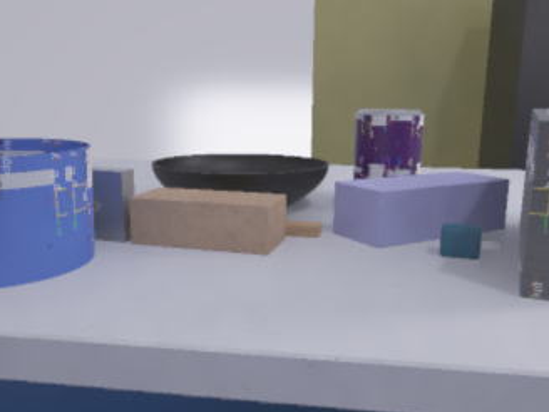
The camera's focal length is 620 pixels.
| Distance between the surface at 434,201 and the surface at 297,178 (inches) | 5.6 |
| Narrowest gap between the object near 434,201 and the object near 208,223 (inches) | 2.1 |
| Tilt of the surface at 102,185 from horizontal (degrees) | 90 |
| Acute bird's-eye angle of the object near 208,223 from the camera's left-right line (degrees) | 15 |
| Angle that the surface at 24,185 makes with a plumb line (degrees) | 1 |
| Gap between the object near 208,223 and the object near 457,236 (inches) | 5.3 |
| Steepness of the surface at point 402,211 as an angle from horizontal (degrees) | 90 |
